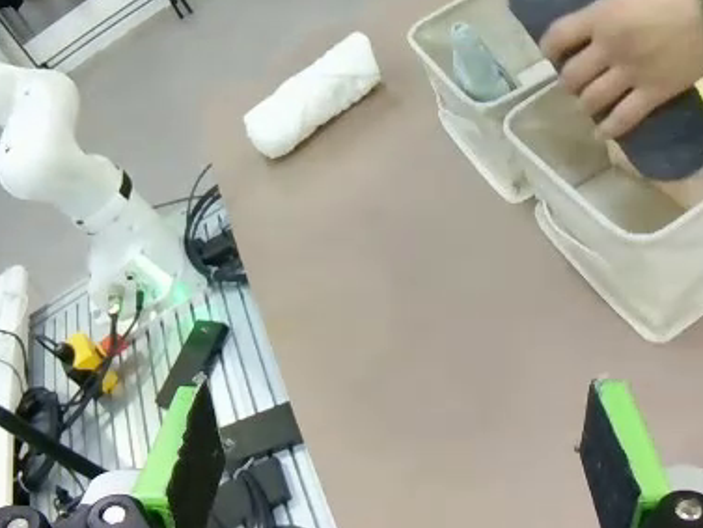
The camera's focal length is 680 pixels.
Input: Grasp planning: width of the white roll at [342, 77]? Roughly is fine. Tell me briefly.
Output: Something like 84 millimetres.
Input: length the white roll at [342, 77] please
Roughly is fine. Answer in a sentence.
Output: It measures roughly 213 millimetres.
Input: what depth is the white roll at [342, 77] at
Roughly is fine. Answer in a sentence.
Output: That's 948 millimetres.
